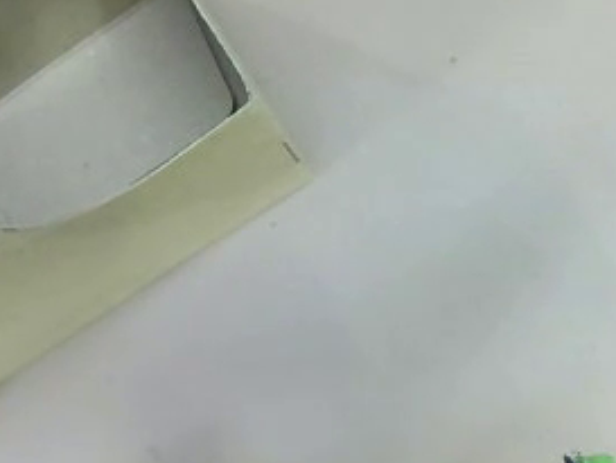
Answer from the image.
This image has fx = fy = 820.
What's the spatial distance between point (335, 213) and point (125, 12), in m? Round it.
Around 0.10 m.
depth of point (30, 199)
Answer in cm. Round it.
Around 26 cm.
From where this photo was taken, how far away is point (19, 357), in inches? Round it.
Around 9 in.
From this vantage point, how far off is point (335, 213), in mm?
Around 246 mm.
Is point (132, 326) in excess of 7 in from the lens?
Yes.
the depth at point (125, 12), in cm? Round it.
Around 26 cm.
